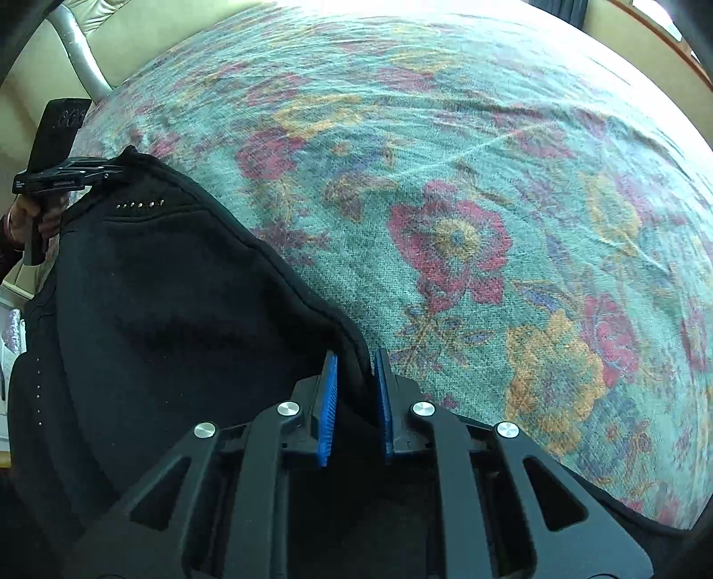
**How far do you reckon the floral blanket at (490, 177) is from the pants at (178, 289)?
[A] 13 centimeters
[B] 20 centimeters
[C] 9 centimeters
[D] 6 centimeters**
B

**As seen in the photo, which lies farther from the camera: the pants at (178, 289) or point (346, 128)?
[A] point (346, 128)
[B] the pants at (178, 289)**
A

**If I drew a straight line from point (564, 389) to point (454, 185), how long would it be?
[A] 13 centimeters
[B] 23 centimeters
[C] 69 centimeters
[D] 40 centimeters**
A

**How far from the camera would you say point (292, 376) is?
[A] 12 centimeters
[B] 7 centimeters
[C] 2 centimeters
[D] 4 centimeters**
A

